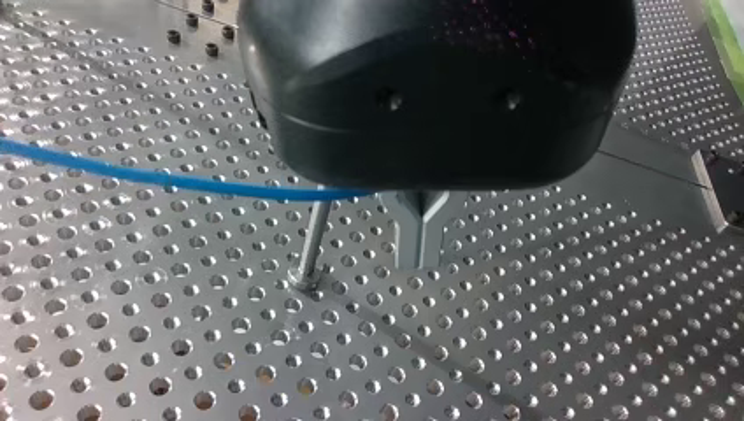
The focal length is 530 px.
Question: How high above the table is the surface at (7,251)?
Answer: 0 millimeters.

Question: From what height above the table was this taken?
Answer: 233 millimeters.

